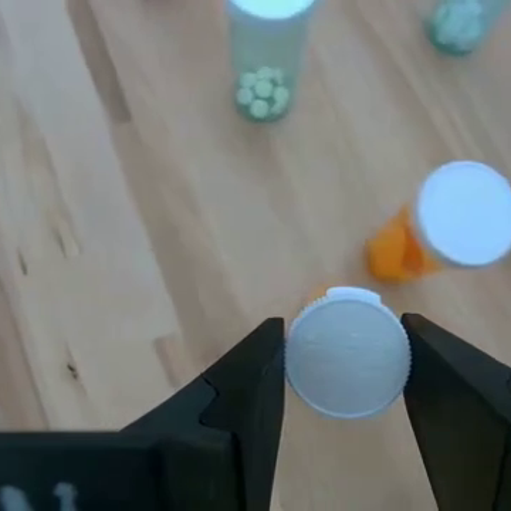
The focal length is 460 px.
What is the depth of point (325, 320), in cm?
9.4
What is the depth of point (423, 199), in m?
0.111
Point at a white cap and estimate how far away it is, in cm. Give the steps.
Location: (349, 348)
Edge pixels: (303, 310), (394, 401)
Apparent size = sqrt((394 - 303)^2 + (401 - 310)^2) = 129 px
Physical size: about 2.6 cm
Depth = focal length * physical size / apparent size = 460 * 2.6 / 129 = 9.3 cm
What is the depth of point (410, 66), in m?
0.184
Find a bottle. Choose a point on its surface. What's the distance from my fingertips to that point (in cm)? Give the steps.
Where the fingertips would meet: pixel (342, 336), depth: about 10.9 cm
Bottle: pixel (267, 22), depth: about 11.5 cm
Forward = object depth - fingertip depth = 11.5 - 10.9 = 0.6 cm
Right of the fingertips: about -1.8 cm
Down from the fingertips: about -7.8 cm
Distance = sqrt(forward^2 + right^2 + down^2) = sqrt(0.6^2 + (-1.8)^2 + (-7.8)^2) = 8.0 cm
